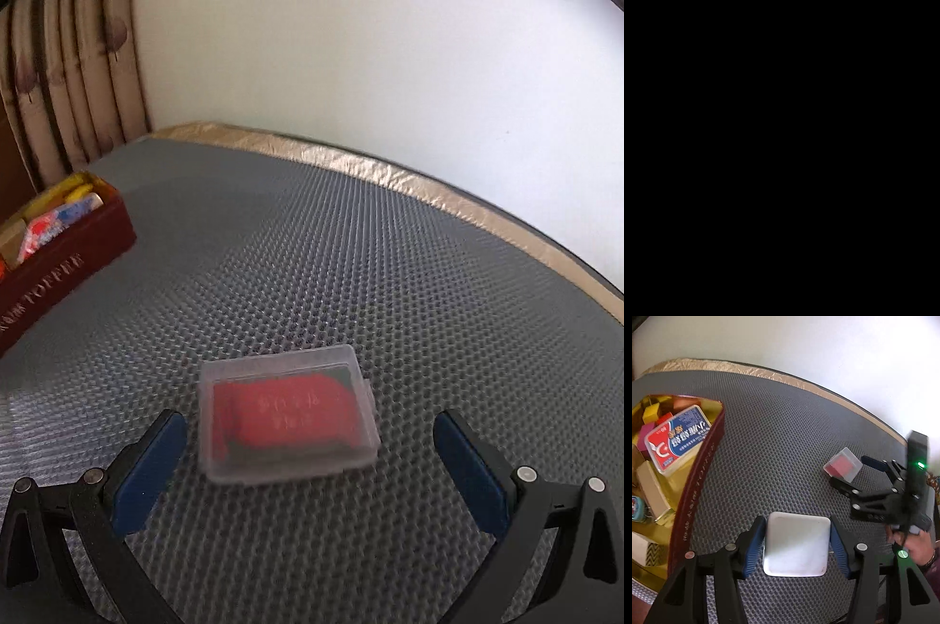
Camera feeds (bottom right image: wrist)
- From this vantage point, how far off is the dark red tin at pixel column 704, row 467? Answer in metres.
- Approximately 0.164 metres.
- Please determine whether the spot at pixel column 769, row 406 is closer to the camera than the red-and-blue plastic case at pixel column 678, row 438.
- No.
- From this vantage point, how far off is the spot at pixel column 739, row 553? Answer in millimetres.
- Estimated at 71 millimetres.
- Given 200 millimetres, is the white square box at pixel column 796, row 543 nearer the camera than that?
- Yes.
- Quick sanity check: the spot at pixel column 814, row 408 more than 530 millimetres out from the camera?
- No.
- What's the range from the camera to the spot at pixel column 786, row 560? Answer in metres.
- Close to 0.093 metres.
